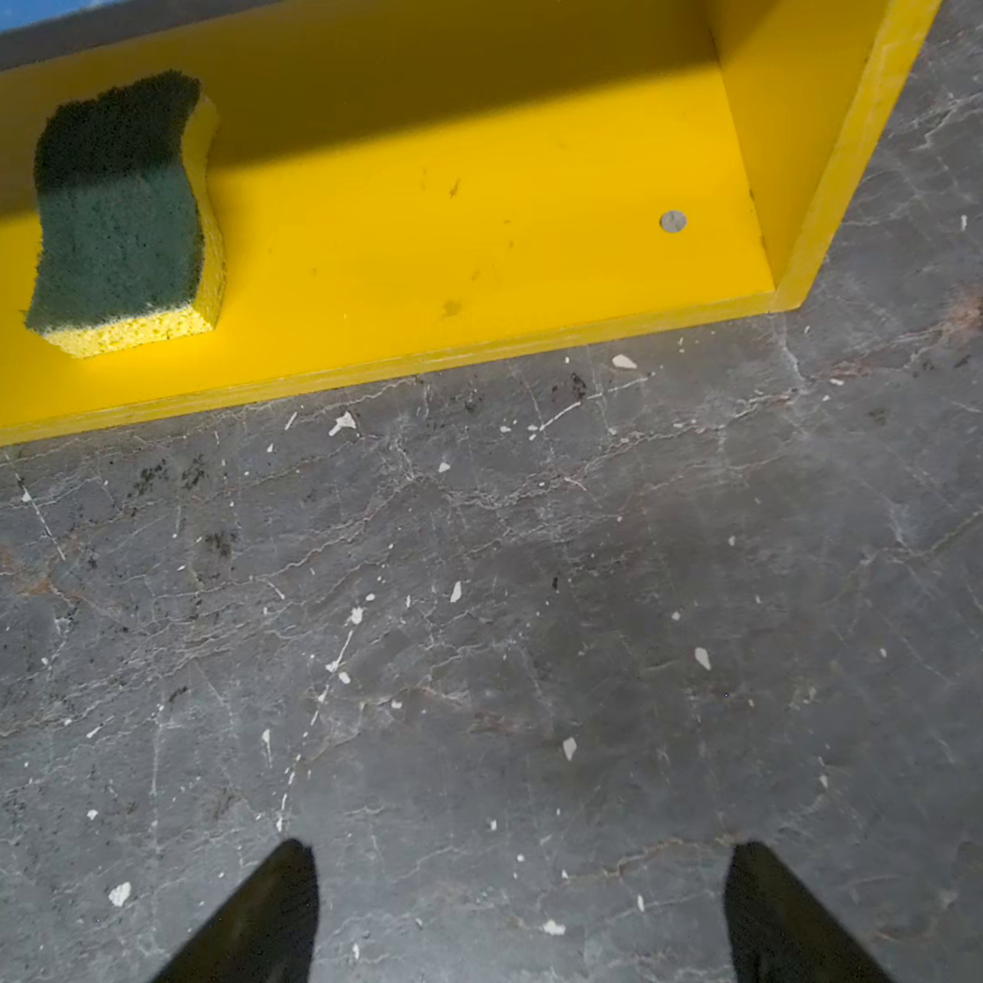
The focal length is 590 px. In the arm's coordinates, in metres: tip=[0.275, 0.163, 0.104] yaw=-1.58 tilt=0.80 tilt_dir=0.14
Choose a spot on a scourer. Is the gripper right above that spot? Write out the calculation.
Scourer: pixel (129, 288)
Going straight down, the gripper lands at: (564, 805)
Gap right in the picture ≈ -0.158 m
Gap up in the picture ≈ 0.172 m
Picture right, in the arm's axes = (cos(yaw), sin(yaw)) = (cos(-1.58), sin(-1.58)) = (-0.009, -1.000)
Picture up, in the arm's axes = (-sin(yaw), cos(yaw)) = (1.000, -0.009)
Move = gap right × picture right + gap up × picture up = -0.158 × (-0.009, -1.000) + 0.172 × (1.000, -0.009) = (0.173, 0.156) m
Target = tip + move = (0.275, 0.163) + (0.173, 0.156) = (0.448, 0.319) m
Length of the move = √(0.173² + 0.156²) = 0.233 m
Lined up (within 0.02 m)? 0.233 ≥ 0.02, so no
